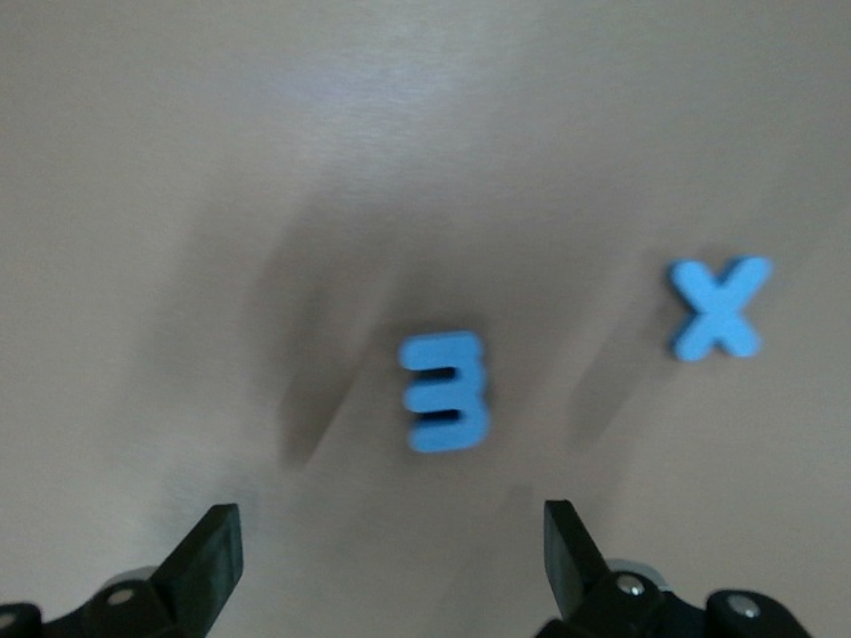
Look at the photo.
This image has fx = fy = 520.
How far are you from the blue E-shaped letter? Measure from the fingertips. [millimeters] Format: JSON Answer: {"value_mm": 43}
